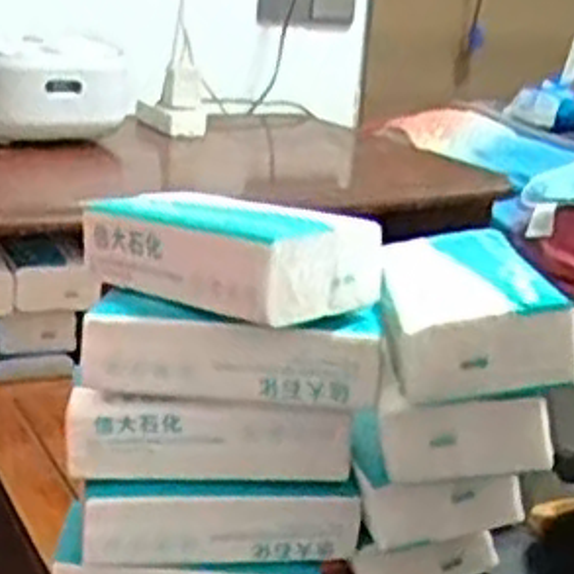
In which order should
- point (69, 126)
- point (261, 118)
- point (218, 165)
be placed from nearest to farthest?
point (69, 126) → point (218, 165) → point (261, 118)

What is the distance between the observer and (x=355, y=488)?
68.8 centimetres

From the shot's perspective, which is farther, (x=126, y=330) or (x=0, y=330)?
(x=0, y=330)

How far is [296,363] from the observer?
0.641 m

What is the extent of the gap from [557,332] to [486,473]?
0.333 ft

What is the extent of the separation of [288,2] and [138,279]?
3.854 feet

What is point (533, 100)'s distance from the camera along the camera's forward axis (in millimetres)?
1700

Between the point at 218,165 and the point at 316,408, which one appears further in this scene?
the point at 218,165

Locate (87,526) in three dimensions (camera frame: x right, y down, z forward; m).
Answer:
(-0.124, 0.148, 0.669)

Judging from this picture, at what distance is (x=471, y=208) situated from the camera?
140.2cm

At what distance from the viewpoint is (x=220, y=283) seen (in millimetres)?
605

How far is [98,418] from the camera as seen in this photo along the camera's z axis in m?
0.654

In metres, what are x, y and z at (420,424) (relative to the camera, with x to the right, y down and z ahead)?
(0.074, 0.076, 0.615)

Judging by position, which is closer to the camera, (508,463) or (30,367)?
(508,463)

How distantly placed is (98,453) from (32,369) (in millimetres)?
470

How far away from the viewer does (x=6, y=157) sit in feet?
4.376

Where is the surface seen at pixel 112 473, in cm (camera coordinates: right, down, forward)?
(-10.6, 11.3, 66.2)

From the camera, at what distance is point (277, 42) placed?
179.5cm

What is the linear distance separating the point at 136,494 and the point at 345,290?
0.178 metres

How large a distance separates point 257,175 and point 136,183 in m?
0.351

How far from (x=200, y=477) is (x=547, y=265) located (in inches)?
34.21

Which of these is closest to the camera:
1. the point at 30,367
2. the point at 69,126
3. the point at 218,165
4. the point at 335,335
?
the point at 335,335

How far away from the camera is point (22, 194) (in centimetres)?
136.1
